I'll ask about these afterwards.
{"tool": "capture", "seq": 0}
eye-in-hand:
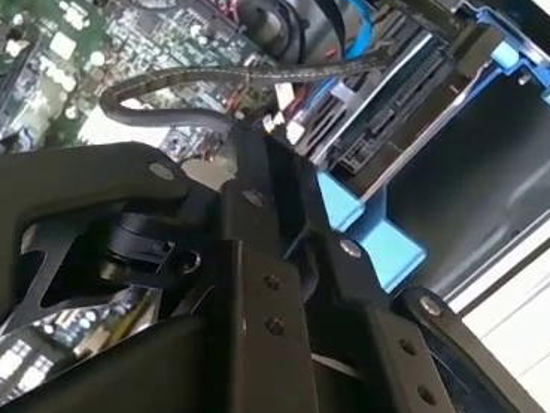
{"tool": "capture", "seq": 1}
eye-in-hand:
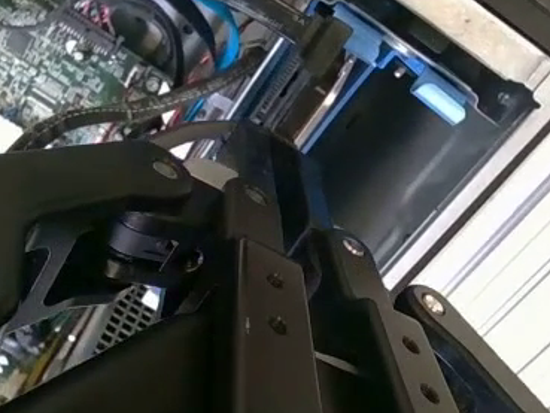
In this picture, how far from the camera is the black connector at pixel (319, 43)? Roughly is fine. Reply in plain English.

It's about 14 cm away.

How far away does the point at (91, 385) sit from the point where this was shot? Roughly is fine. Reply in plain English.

I'd estimate 7 cm.

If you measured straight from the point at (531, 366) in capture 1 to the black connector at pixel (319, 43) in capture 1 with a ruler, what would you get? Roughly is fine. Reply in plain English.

Looks like 33 cm.

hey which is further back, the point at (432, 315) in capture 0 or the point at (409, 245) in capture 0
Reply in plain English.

That would be the point at (409, 245) in capture 0.

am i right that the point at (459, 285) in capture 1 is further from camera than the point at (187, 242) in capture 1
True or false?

true

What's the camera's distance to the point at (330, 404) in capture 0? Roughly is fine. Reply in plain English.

The point at (330, 404) in capture 0 sits about 9 cm away.

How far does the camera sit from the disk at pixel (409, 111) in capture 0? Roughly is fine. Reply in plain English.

Estimated at 20 cm.

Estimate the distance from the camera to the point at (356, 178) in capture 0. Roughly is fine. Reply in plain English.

Depth: 22 cm.

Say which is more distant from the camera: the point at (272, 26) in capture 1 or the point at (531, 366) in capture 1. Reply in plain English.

It would be the point at (531, 366) in capture 1.

